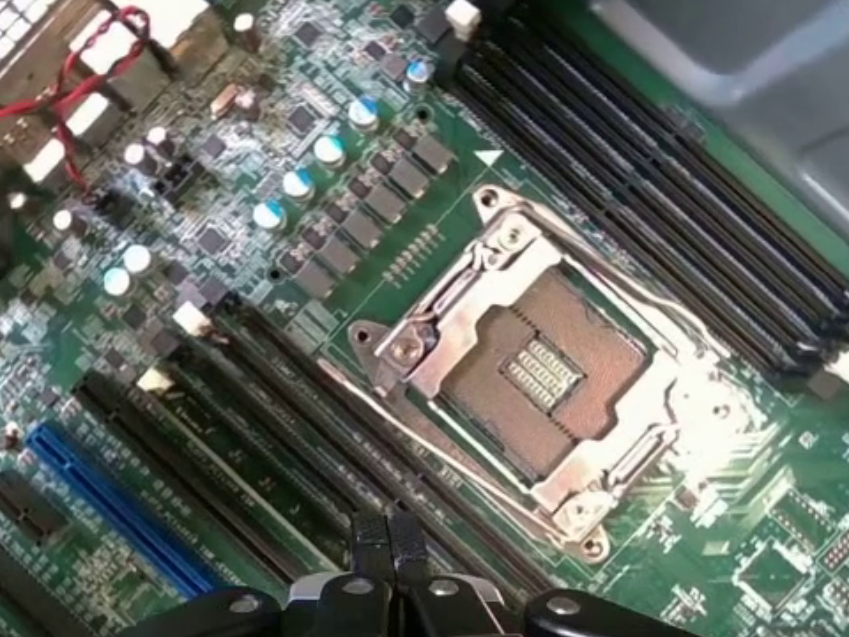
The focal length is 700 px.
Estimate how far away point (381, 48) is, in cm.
21.1
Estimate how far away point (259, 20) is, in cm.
21.4
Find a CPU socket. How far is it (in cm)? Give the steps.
Pixel: (547, 367)
Opposite edges: (438, 279), (644, 469)
Apparent span = sqrt((644 - 438)^2 + (469 - 279)^2) = 280 px
Physical span ≈ 8.1 cm
Distance from the camera = focal length * physical span / apparent span = 700 * 8.1 / 280 = 20.2 cm
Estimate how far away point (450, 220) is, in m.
0.210
